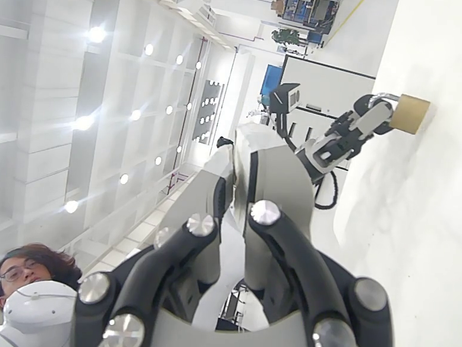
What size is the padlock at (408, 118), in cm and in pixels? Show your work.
Actual size ~ 4.1 cm
Opposite edges: (404, 131), (415, 97)
Size in pixels = sqrt((415 - 404)**2 + (131 - 97)**2) = 36 px
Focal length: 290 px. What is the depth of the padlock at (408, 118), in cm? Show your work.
Depth = focal length * actual size / size in pixels = 290 * 4.1 / 36 = 33.0 cm
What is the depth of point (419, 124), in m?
0.334
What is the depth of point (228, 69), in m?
5.999
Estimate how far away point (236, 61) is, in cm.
592.8
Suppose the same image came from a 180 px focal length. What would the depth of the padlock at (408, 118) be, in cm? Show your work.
Depth = focal length * actual size / size in pixels = 180 * 4.1 / 36 = 20.5 cm
